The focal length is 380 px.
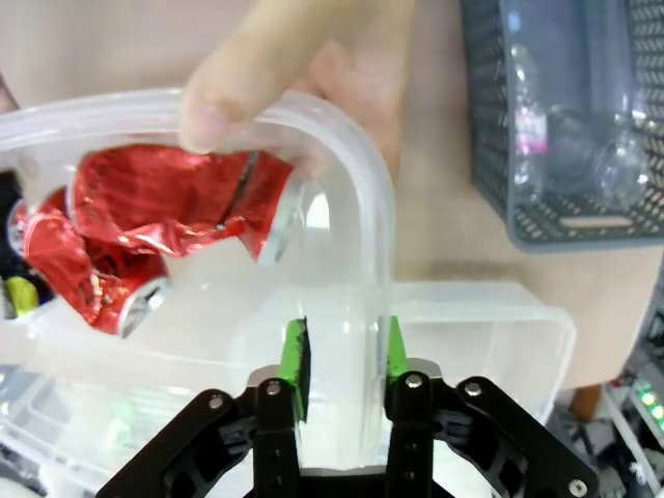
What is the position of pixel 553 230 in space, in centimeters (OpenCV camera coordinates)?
(18.1, -2.1, 27.2)

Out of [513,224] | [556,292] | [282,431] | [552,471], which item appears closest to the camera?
[552,471]

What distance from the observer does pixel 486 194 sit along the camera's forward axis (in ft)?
1.025

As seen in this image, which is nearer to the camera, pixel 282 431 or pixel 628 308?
pixel 282 431

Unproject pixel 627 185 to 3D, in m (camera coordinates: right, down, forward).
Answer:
(0.241, -0.059, 0.238)

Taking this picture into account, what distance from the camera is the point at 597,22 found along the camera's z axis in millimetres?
264

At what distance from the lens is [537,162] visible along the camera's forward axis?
0.329 meters

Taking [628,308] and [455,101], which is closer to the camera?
[455,101]

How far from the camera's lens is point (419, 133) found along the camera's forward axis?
332 millimetres

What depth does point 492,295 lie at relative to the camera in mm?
349

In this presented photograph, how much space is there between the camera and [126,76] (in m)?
0.320

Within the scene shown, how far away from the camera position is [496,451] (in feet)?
0.283

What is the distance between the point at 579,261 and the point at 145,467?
45.0 cm

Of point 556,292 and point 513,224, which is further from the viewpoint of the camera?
point 556,292

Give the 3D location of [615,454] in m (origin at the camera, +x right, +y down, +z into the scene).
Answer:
(1.785, 1.251, 1.645)

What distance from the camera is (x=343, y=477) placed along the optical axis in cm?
7.7

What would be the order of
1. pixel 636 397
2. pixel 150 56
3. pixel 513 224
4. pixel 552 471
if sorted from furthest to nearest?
1. pixel 636 397
2. pixel 150 56
3. pixel 513 224
4. pixel 552 471

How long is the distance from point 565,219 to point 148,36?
43.9 centimetres

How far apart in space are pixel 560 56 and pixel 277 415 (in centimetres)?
39.0

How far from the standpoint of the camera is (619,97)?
29.3 cm

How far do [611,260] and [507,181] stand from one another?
0.269 meters

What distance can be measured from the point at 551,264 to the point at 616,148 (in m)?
0.173

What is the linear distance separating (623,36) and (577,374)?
44.3cm
